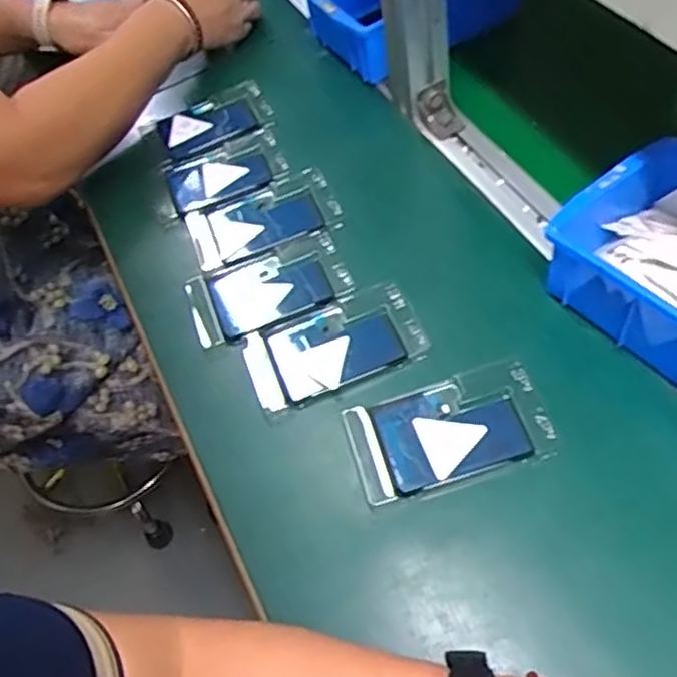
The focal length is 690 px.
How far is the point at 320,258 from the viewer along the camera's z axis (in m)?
0.54

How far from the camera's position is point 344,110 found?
662 mm

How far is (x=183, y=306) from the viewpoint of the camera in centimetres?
51.7

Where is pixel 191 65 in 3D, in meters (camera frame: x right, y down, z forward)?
(-0.147, -0.273, 0.693)

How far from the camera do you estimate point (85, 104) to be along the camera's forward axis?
0.61m

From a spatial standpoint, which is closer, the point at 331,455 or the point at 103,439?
the point at 331,455

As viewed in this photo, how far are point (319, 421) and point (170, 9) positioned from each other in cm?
42.1

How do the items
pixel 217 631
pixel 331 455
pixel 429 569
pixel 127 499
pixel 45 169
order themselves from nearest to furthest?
pixel 217 631, pixel 429 569, pixel 331 455, pixel 45 169, pixel 127 499

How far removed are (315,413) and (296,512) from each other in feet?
0.23

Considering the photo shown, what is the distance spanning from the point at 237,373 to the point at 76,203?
0.49 metres

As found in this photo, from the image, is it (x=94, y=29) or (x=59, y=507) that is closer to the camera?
(x=94, y=29)

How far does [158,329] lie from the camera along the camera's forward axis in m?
0.53

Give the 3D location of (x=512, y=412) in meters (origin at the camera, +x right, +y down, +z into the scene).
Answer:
(0.112, 0.047, 0.446)

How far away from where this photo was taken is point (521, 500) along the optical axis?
0.42 metres

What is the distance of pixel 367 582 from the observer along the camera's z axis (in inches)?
16.09

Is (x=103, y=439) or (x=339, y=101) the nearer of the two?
(x=339, y=101)

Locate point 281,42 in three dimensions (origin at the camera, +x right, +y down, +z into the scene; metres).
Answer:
(-0.060, -0.313, 0.731)

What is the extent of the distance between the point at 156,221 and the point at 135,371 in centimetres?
22.1

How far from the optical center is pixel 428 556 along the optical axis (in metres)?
0.41

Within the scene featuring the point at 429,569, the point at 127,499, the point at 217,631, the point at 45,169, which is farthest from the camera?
the point at 127,499

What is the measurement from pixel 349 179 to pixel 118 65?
0.780 ft

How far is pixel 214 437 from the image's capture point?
19.46 inches

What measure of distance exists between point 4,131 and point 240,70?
10.40 inches
